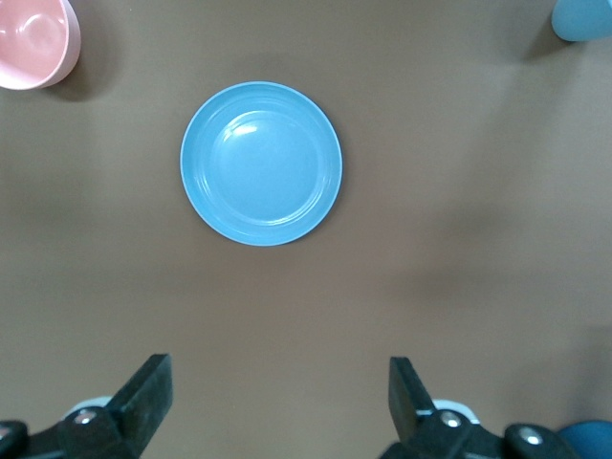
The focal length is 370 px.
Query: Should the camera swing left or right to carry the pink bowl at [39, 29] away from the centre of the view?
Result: right
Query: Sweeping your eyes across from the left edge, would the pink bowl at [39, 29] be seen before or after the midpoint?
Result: before
